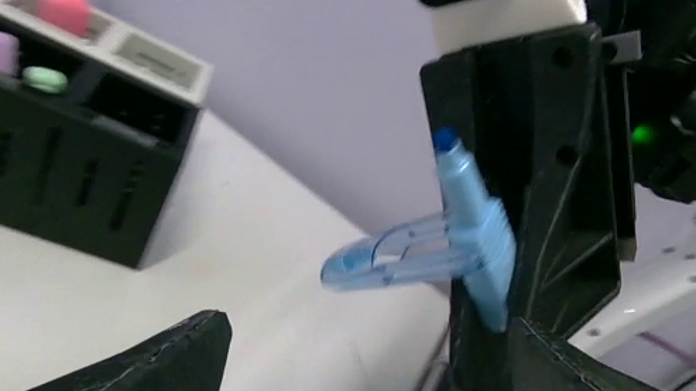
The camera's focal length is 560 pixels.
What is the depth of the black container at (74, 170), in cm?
47.9
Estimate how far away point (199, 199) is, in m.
0.641
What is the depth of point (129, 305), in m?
0.479
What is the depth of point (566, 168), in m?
0.186
